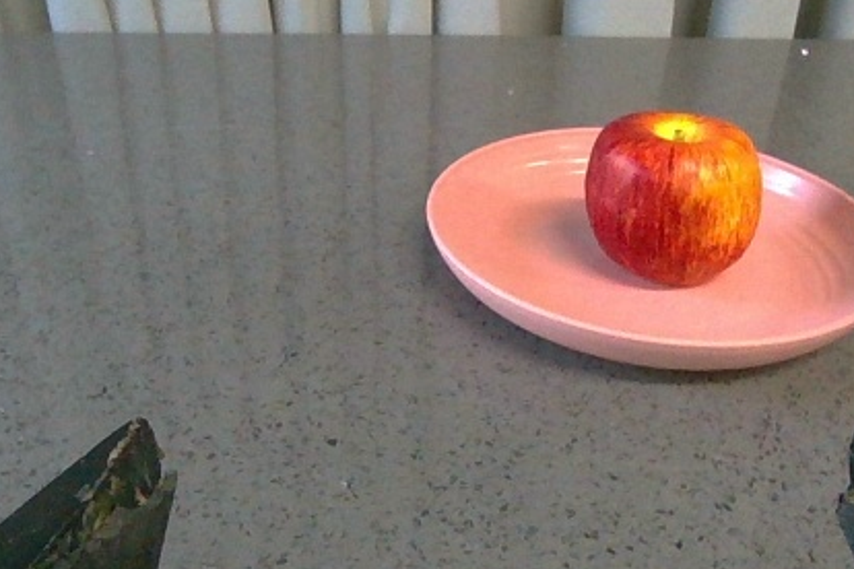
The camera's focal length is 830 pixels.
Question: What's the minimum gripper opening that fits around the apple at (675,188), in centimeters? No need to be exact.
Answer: Probably around 7 centimeters.

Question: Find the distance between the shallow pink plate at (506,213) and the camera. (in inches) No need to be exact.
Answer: I'd say 16 inches.

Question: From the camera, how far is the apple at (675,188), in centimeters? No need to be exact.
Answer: Around 31 centimeters.

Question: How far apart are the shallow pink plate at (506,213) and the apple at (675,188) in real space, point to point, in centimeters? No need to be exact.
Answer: ~10 centimeters

